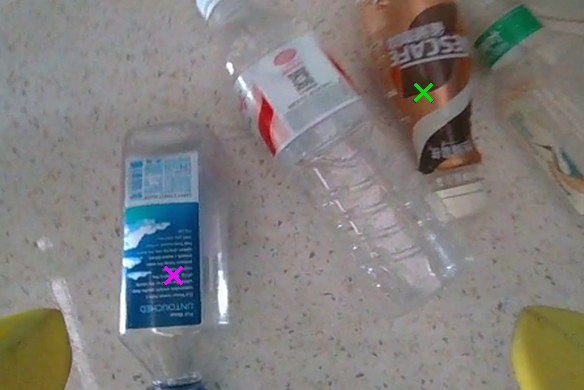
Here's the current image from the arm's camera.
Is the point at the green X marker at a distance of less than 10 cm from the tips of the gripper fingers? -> Nope
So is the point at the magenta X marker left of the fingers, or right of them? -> left
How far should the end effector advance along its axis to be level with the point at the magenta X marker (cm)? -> 13.3
